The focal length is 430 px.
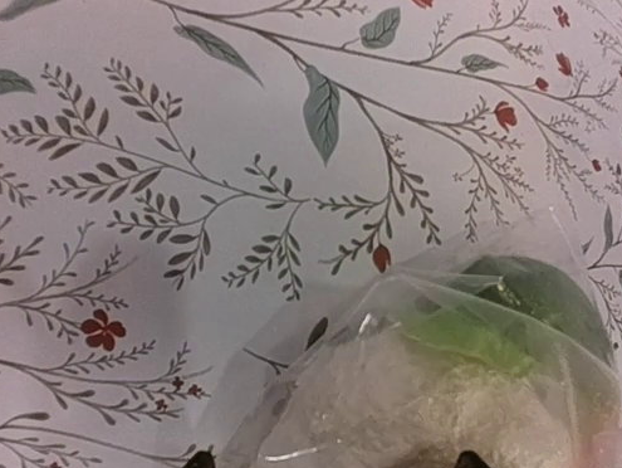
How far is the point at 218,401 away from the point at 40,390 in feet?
0.214

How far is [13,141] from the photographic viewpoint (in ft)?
0.415

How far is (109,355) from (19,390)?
0.126 ft

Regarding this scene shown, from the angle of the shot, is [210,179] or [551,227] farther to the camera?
[551,227]

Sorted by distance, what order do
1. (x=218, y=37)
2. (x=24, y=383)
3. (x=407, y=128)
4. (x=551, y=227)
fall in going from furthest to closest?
1. (x=551, y=227)
2. (x=407, y=128)
3. (x=218, y=37)
4. (x=24, y=383)

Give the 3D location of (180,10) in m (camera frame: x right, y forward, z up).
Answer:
(-0.052, 0.148, 0.088)

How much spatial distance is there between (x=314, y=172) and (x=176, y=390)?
94mm

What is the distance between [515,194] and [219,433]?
17.0 centimetres

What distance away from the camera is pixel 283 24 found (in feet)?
0.528

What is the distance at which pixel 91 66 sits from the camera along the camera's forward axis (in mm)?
137

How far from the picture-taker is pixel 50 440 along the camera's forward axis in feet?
0.401

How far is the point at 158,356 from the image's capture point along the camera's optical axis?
0.138 metres

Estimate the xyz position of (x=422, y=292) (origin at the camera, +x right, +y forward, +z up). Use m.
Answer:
(0.045, 0.167, -0.023)

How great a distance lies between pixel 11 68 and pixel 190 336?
0.122 metres

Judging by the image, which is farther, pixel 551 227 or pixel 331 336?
pixel 551 227

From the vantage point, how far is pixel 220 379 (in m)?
0.144

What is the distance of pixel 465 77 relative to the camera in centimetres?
18.8

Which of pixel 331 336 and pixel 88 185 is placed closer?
pixel 88 185

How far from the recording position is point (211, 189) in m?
0.148

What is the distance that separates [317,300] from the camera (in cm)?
15.7

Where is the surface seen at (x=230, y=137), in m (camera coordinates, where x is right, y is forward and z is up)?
(-0.029, 0.152, 0.035)

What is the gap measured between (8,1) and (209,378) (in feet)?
0.553

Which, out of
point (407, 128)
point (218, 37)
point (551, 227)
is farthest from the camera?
point (551, 227)
